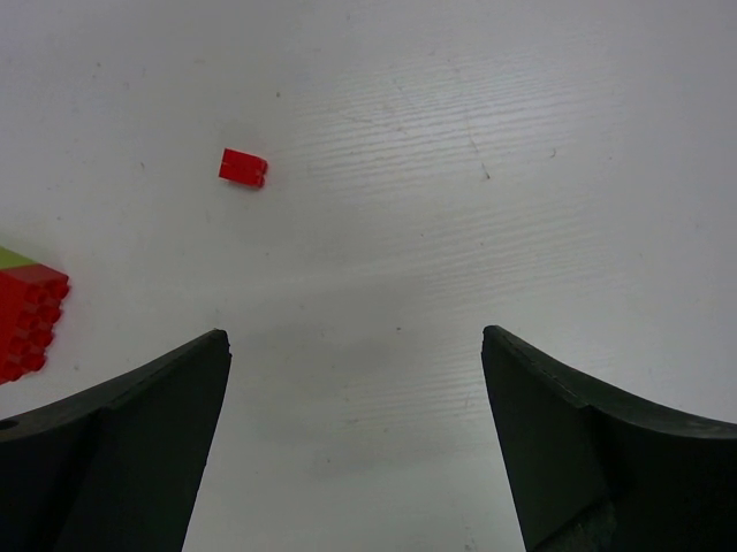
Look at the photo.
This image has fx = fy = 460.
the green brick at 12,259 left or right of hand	left
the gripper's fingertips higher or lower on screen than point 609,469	higher
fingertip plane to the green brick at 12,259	0.093 meters
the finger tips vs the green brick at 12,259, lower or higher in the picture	lower
